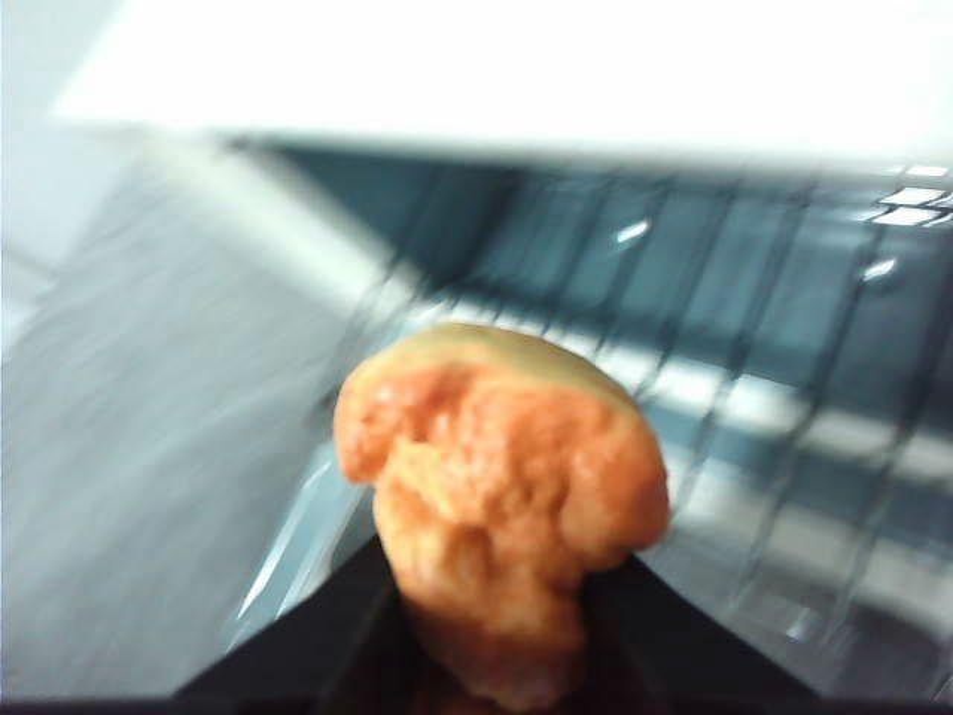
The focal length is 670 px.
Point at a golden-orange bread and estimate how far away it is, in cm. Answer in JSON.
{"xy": [511, 458], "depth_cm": 8.4}
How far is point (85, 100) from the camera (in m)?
0.212
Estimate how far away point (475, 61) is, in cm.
12.6
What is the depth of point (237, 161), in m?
0.247
